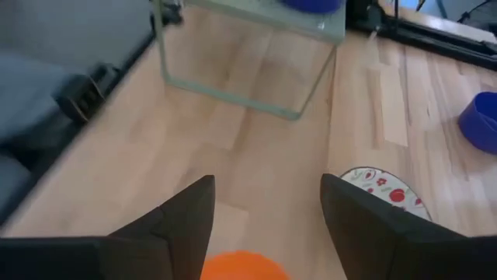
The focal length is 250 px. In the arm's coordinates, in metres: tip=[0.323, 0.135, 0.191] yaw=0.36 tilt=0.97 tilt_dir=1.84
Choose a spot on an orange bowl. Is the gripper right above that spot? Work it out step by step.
Orange bowl: at (245, 267)
Where the gripper would land: (234, 258)
Offset right in the picture ≈ 0.013 m
Offset up in the picture ≈ -0.006 m
Picture right, in the arm's axes = (cos(yaw), sin(yaw)) = (cos(0.36), sin(0.36)) = (0.936, 0.352)
Picture up, in the arm's axes = (-sin(yaw), cos(yaw)) = (-0.352, 0.936)
Move = offset right × picture right + offset up × picture up = 0.013 × (0.936, 0.352) + (-0.006) × (-0.352, 0.936) = (0.014, -0.001) m
Goal = tip + move = (0.323, 0.135) + (0.014, -0.001) = (0.337, 0.134) m
Length of the move = √(0.014² + (-0.001)²) = 0.014 m
Lined up (within 0.02 m)? 0.014 < 0.02, so yes
